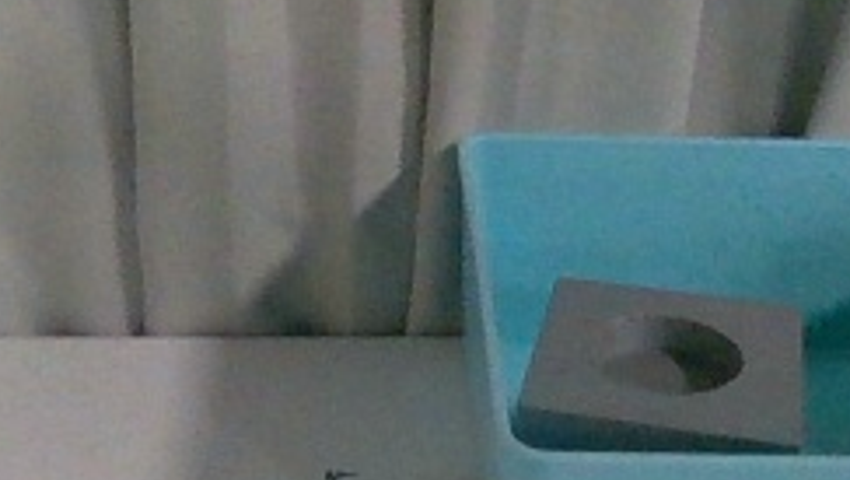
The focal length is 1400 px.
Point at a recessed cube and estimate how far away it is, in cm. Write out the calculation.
Location: (634, 369)
Edges: (529, 366), (802, 366)
Apparent size = 802 - 529 = 273 px
Physical size ≈ 9.2 cm
Distance from the camera = focal length · physical size / apparent size = 1400 · 9.2 / 273 = 47.2 cm
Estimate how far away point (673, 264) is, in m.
0.618
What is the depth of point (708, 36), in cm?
58.4
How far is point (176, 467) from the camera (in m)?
0.561
